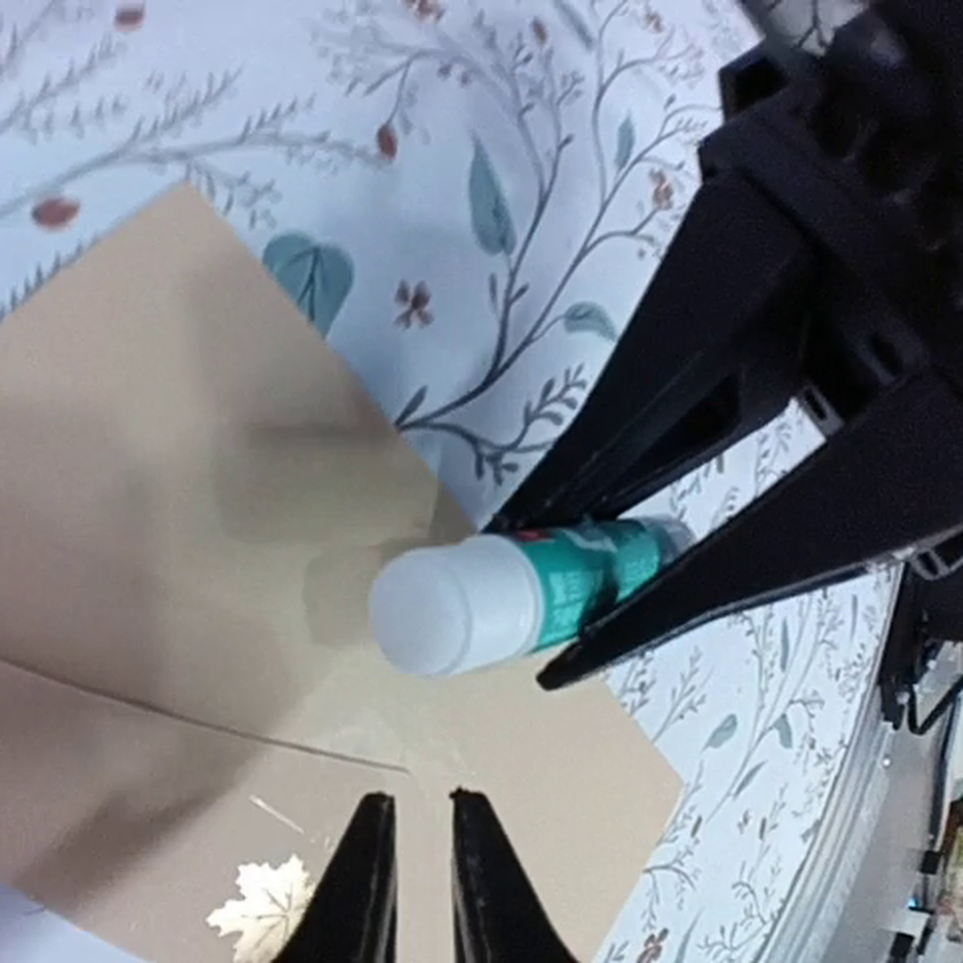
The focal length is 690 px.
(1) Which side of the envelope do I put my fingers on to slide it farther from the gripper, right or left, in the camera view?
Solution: Right.
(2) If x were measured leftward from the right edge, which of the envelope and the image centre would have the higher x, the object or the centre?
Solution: The object.
